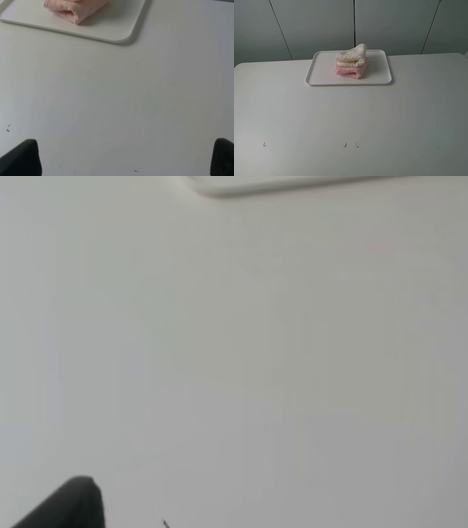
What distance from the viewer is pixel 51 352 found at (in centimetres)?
42.4

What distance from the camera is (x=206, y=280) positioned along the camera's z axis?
47.6cm

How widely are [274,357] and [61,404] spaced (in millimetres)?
145

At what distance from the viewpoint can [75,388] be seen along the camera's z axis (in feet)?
1.348

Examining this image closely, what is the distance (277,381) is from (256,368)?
1.8 cm

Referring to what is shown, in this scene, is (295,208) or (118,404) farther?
(295,208)

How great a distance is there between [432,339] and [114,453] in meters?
0.247

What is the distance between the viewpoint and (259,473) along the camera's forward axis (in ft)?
1.285

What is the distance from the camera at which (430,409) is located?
1.417ft

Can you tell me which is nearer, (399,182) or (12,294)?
(12,294)

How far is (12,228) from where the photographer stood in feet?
1.586

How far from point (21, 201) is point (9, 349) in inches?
5.59

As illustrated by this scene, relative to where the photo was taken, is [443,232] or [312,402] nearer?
[312,402]

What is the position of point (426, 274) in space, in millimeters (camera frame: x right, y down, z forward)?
(157, -63, 506)

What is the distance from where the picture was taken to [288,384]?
43.1 cm

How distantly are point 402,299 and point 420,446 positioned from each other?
0.127 metres

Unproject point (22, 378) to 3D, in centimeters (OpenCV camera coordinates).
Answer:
(-13.5, 1.7, 41.1)

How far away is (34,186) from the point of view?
51.1cm

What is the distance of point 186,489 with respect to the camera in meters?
0.381

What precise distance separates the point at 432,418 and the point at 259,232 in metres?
0.202

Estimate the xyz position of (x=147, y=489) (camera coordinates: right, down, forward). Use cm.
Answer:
(-5.1, 8.1, 37.8)
